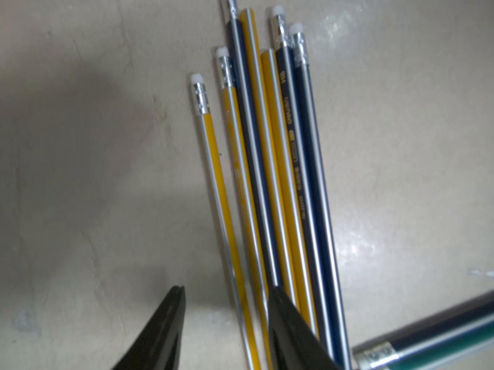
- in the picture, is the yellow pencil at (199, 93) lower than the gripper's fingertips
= Nope.
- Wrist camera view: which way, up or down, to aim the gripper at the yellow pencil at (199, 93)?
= up
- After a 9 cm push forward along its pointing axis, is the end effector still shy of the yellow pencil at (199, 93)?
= Nope.
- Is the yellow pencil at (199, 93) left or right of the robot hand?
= left
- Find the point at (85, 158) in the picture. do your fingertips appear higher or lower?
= Lower.
